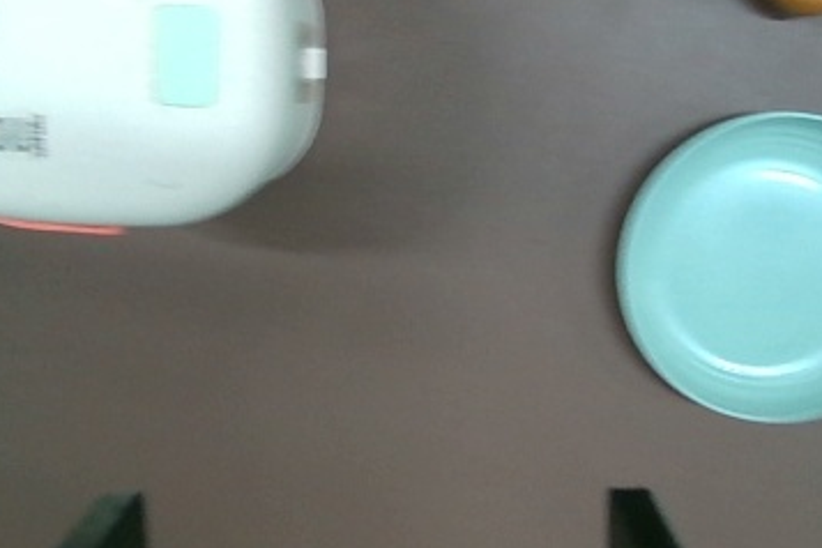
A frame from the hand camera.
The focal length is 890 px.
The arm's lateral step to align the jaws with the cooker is 144 mm left.
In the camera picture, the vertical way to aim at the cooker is up.
